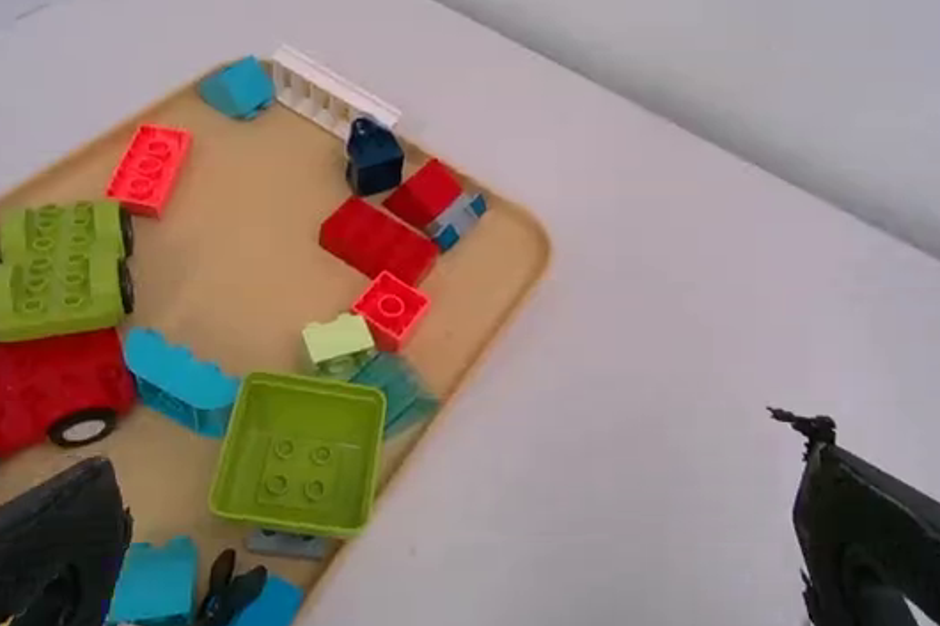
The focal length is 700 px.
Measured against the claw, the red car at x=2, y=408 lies left.
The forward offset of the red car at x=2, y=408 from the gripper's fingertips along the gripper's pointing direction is 16.1 cm.
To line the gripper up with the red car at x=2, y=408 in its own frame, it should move 19.5 cm left and 12.2 cm down.
